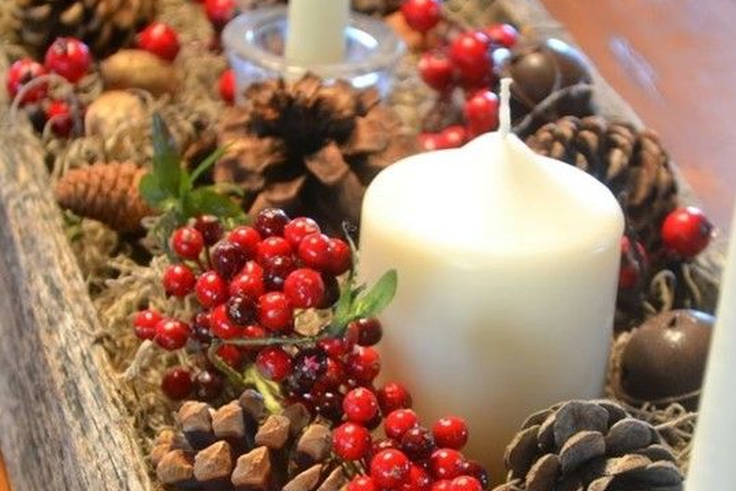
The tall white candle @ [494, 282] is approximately 6.7 cm in width.
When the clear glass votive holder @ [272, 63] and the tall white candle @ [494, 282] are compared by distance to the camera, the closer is the tall white candle.
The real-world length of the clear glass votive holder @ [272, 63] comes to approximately 5.8 cm.
